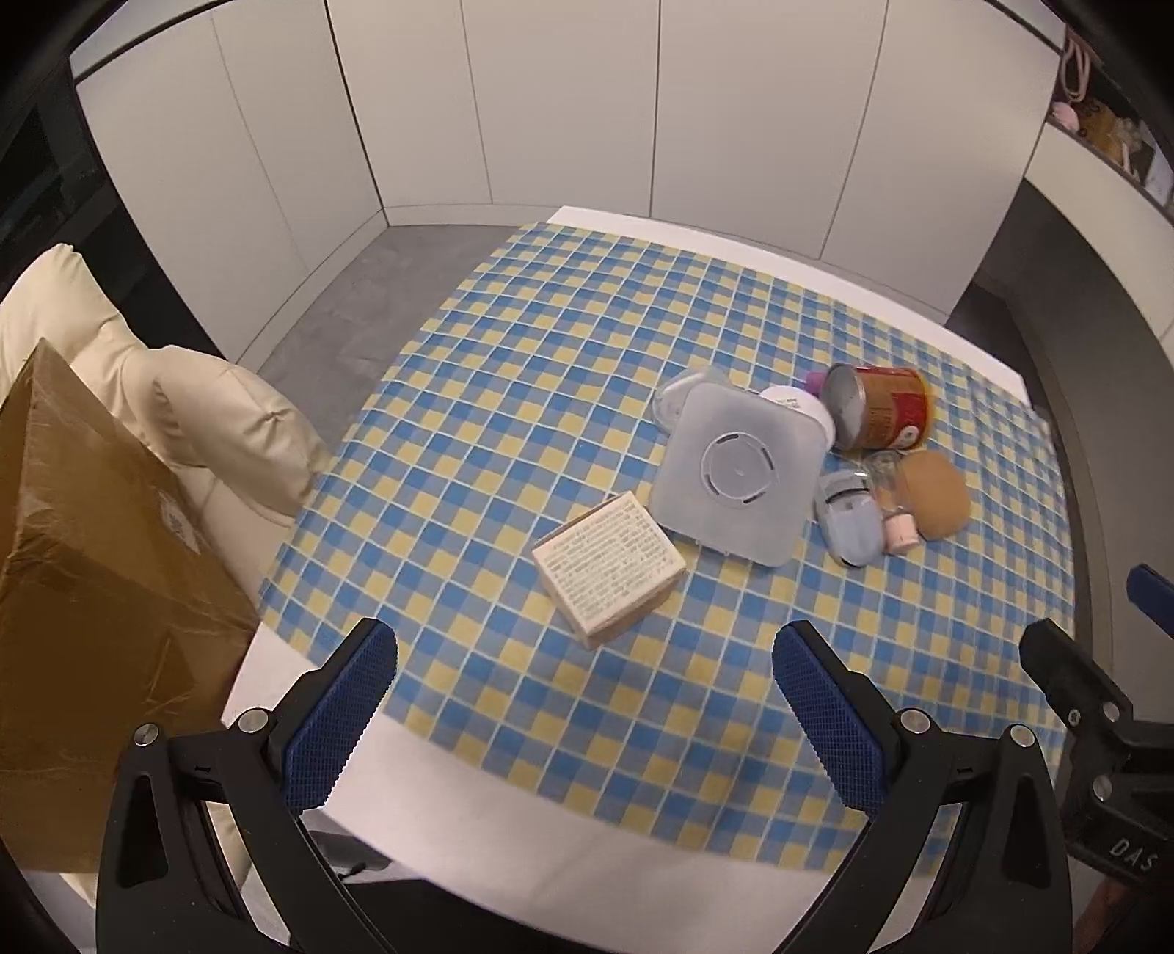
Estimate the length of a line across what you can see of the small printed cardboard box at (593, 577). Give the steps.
Real span ≈ 5.2 cm
Endpoints: (555, 603), (663, 532)
Apparent span = √((663 − 555)² + (603 − 532)²) = 129 px
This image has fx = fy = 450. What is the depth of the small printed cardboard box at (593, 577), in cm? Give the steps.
Distance = focal length × real span ÷ apparent span = 450 × 5.2 ÷ 129 = 18.1 cm
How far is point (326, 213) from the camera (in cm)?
95.6
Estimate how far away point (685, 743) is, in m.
0.185
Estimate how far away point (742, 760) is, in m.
0.179
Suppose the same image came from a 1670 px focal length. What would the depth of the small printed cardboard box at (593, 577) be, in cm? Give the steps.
Distance = focal length × real span ÷ apparent span = 1670 × 5.2 ÷ 129 = 67.3 cm
